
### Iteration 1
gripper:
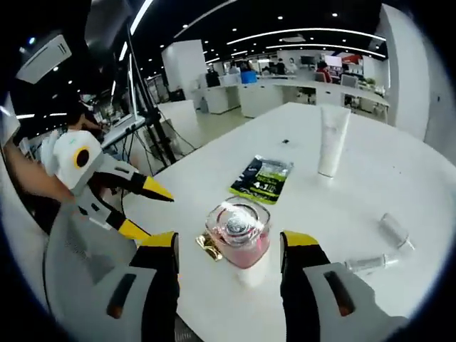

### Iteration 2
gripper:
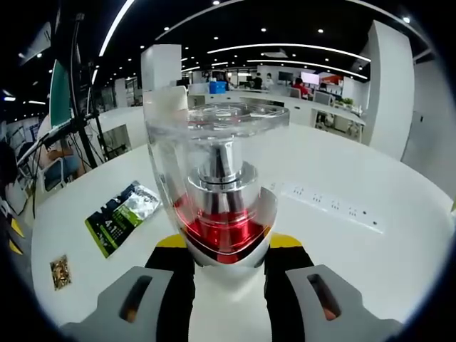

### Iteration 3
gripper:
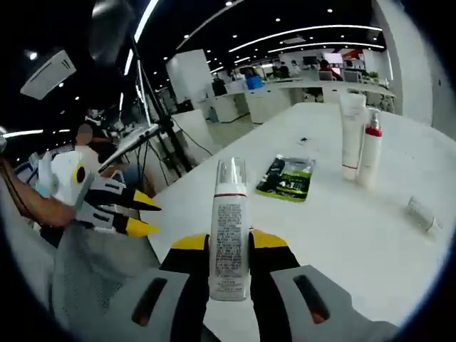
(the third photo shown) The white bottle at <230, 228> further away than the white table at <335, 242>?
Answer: no
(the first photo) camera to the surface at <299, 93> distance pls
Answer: 2.98 meters
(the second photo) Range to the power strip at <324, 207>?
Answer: 0.23 meters
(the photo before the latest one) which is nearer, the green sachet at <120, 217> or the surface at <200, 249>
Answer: the surface at <200, 249>
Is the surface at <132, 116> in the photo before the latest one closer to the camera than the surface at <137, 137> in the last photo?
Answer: no
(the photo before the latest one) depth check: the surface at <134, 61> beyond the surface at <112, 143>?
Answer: yes
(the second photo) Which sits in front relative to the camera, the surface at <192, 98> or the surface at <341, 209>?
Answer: the surface at <341, 209>
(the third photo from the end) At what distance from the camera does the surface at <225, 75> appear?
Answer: 2.96 meters
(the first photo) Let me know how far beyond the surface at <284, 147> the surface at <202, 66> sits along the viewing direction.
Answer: 3.41 meters
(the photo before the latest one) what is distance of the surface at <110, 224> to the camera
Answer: 0.19 meters
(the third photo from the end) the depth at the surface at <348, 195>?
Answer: 0.26 meters
